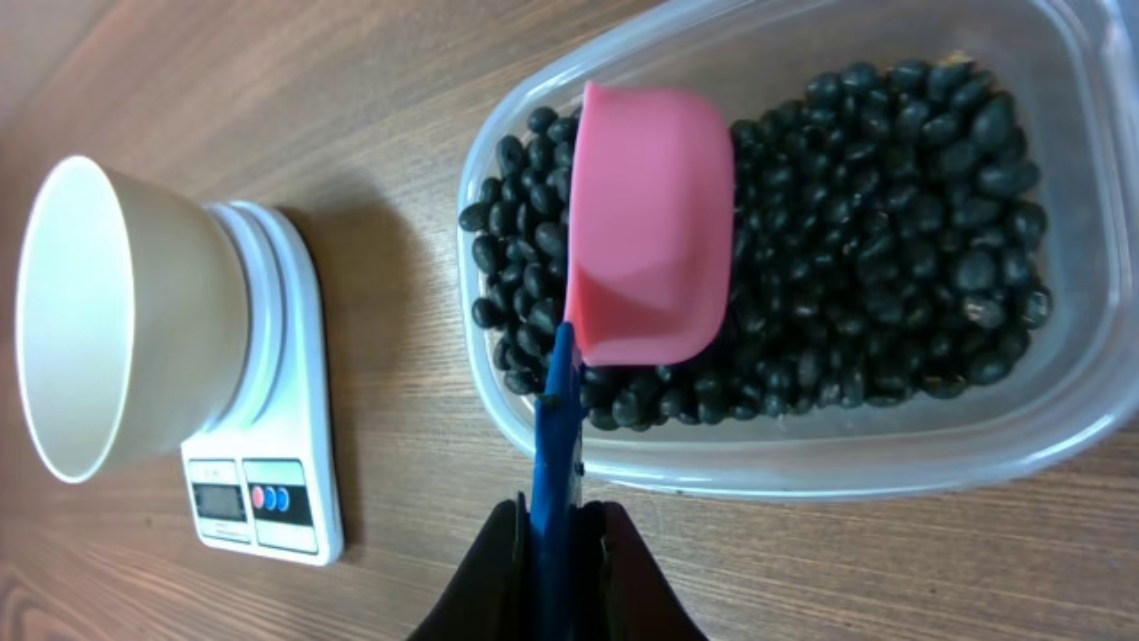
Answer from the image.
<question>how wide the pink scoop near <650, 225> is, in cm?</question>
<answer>4 cm</answer>
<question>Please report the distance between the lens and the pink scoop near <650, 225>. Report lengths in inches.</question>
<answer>5 in</answer>
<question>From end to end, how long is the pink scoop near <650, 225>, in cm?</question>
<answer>6 cm</answer>
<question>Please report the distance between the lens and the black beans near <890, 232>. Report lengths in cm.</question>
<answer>15 cm</answer>
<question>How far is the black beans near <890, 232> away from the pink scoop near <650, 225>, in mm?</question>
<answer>74 mm</answer>
